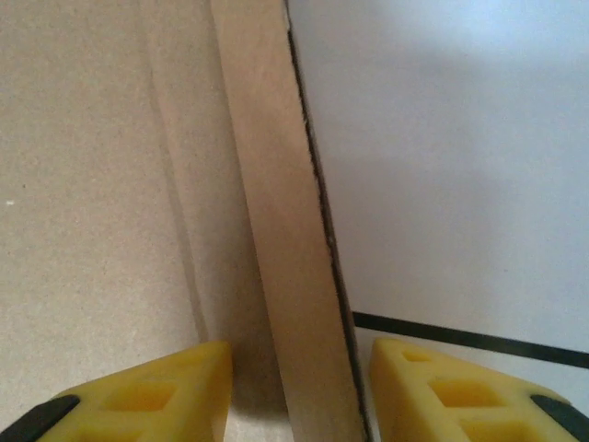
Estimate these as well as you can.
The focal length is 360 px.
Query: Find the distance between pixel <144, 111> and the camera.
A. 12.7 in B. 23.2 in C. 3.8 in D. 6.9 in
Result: C. 3.8 in
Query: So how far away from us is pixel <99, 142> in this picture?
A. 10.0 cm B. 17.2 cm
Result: A. 10.0 cm
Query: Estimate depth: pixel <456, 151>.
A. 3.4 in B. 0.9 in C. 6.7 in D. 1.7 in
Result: A. 3.4 in
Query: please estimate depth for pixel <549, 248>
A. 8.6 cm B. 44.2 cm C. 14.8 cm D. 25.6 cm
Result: A. 8.6 cm
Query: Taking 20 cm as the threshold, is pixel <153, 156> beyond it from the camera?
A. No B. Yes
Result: A. No
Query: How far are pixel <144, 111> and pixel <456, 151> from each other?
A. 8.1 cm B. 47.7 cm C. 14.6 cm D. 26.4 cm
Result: A. 8.1 cm
